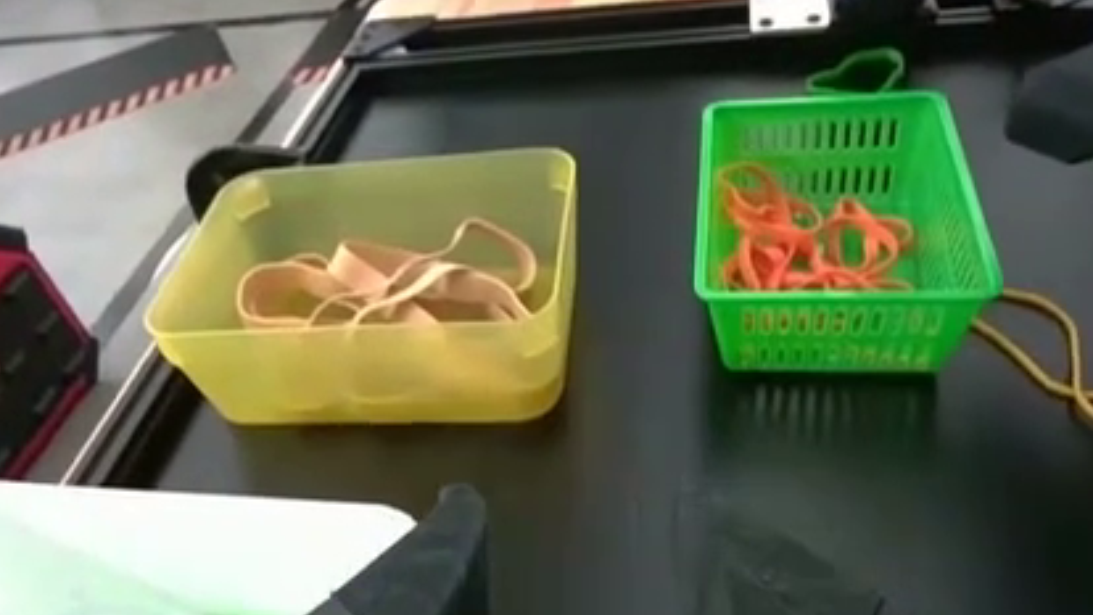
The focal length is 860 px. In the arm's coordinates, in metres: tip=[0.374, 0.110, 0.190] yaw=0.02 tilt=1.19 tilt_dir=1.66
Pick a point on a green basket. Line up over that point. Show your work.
Green basket: pixel (869, 146)
Where the gripper would land: below the image
Error right in the image ≈ 0.150 m
Error up in the image ≈ 0.329 m
Image right, in the arm's axes = (cos(yaw), sin(yaw)) = (cos(0.02), sin(0.02)) = (1.000, 0.020)
Image up, in the arm's axes = (-sin(yaw), cos(yaw)) = (-0.020, 1.000)
Move = error right * image right + error up * image up = 0.150 * (1.000, 0.020) + 0.329 * (-0.020, 1.000) = (0.143, 0.332) m
Goal = tip + move = (0.374, 0.110) + (0.143, 0.332) = (0.517, 0.442) m
Length of the move = sqrt(0.143^2 + 0.332^2) = 0.361 m
Lined up to begin with (within 0.02 m)? 0.361 >= 0.02, so no
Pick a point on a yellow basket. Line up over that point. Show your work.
Yellow basket: pixel (376, 370)
Where the gripper would land: below the image
Error right in the image ≈ -0.094 m
Error up in the image ≈ 0.206 m
Image right, in the arm's axes = (cos(yaw), sin(yaw)) = (cos(0.02), sin(0.02)) = (1.000, 0.020)
Image up, in the arm's axes = (-sin(yaw), cos(yaw)) = (-0.020, 1.000)
Move = error right * image right + error up * image up = -0.094 * (1.000, 0.020) + 0.206 * (-0.020, 1.000) = (-0.098, 0.204) m
Goal = tip + move = (0.374, 0.110) + (-0.098, 0.204) = (0.276, 0.314) m
Length of the move = sqrt((-0.098)^2 + 0.204^2) = 0.226 m
Lined up to begin with (within 0.02 m)? 0.226 >= 0.02, so no
